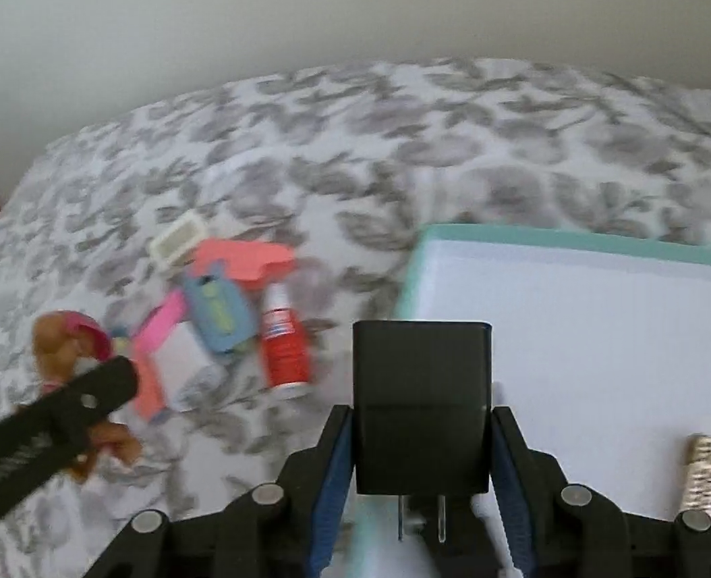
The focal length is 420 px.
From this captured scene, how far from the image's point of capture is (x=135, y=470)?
9.75 inches

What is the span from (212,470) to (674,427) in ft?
0.90

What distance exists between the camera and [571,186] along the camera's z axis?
0.25m

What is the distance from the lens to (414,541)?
18.0 cm

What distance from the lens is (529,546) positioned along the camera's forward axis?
0.06m

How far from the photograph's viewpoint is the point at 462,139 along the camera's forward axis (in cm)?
31.4

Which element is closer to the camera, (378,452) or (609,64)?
(378,452)

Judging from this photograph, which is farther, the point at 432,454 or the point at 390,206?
the point at 390,206

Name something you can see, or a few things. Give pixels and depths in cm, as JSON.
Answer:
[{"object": "black toy car", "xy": [470, 568], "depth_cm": 14.5}, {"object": "beige bar", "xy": [703, 470], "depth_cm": 13.5}, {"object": "red glue bottle", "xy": [285, 349], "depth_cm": 24.0}, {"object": "white charger", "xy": [187, 366], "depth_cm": 24.7}, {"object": "teal-rimmed white tray", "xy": [612, 251], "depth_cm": 20.9}, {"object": "black plug adapter", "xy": [423, 406], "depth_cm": 10.5}]

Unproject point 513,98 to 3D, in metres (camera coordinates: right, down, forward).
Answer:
(0.136, -0.175, 0.327)

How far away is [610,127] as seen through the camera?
282mm

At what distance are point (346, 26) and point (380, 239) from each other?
30.3 centimetres

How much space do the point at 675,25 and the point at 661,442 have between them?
41.7cm

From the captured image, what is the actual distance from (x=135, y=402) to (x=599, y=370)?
0.29m

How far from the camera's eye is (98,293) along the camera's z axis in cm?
35.4

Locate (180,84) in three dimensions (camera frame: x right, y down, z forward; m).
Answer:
(-0.275, -0.307, 0.538)

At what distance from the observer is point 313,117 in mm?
385

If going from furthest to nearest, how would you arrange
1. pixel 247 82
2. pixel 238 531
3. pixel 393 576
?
1. pixel 247 82
2. pixel 393 576
3. pixel 238 531
